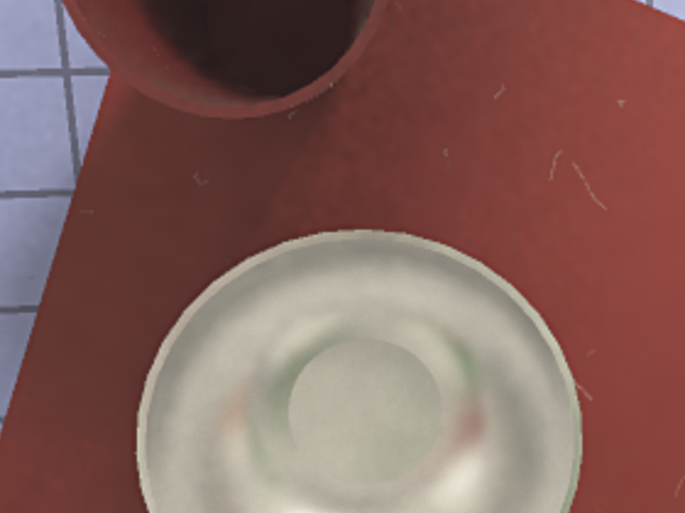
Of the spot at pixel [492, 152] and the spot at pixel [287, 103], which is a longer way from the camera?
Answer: spot at pixel [492, 152]
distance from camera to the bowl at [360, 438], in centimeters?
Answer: 33.5
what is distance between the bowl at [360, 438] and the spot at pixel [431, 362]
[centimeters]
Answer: 4.4
